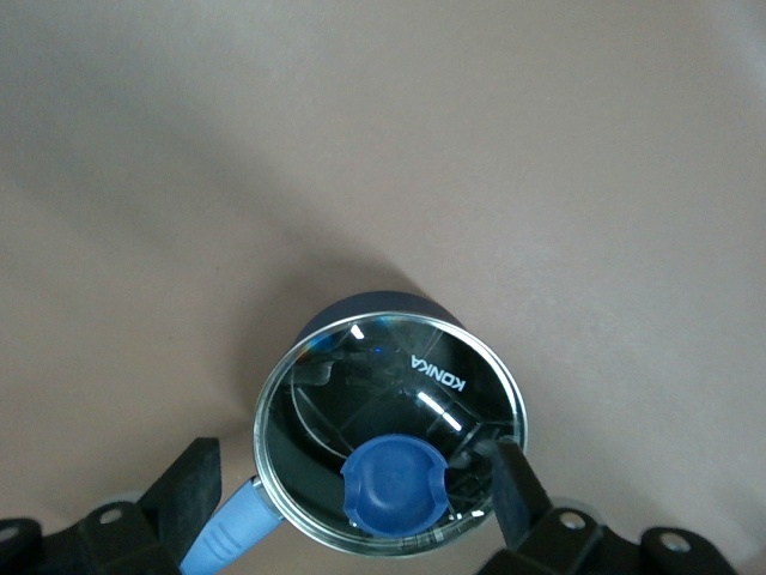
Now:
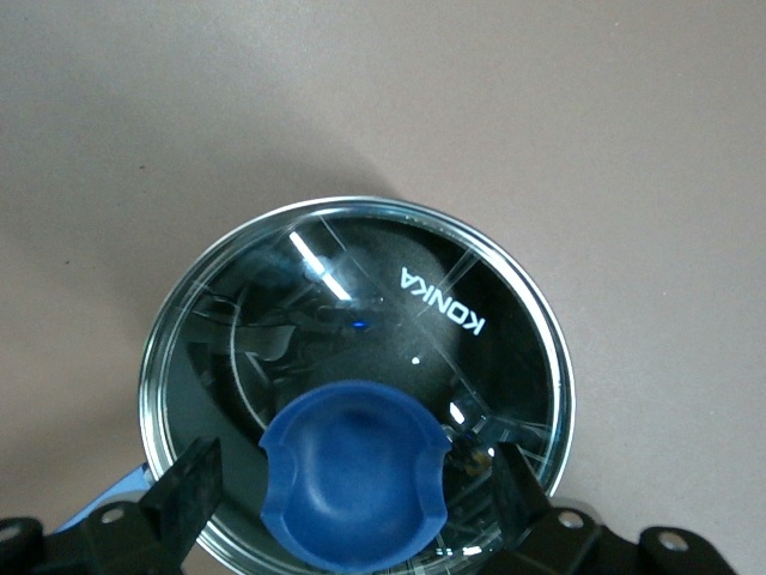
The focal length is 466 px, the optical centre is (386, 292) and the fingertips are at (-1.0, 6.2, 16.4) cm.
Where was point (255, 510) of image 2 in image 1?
[324, 503]
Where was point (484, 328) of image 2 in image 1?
[464, 386]
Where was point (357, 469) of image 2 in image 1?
[395, 480]
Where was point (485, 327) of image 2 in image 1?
[465, 385]
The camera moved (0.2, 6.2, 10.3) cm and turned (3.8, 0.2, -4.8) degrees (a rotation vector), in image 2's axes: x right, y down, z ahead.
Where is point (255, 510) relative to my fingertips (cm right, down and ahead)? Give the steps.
Same point in image 1: (324, 503)
Lens distortion: small
Corrected for the turn = (324, 503) rotated by (-3.8, -0.2, 4.8) degrees = (301, 535)
Parallax in x = 301 - 255 = 46 px
Pixels from centre = 301 - 386 = -85 px
Depth = (focal length * move right - pixels from centre * move ahead) / parallax = (466 * 0.2 - (-85) * 10.3) / 46 = (93.2 - (-875.5)) / 46 = 968.7 / 46 = 21.1 cm
Right of the camera = (x - centre x) * depth / focal length = (255 - 386) * 21.1 / 466 = -5.9 cm
Down from the camera = (y - centre y) * depth / focal length = (510 - 292) * 21.1 / 466 = 9.9 cm
From the fingertips = (right, down, depth) - fingertips = (-5.9, 9.9, 21.1) - (-1.0, 6.2, 16.4) = (-4.9, 3.7, 4.7) cm
Between the fingers? no
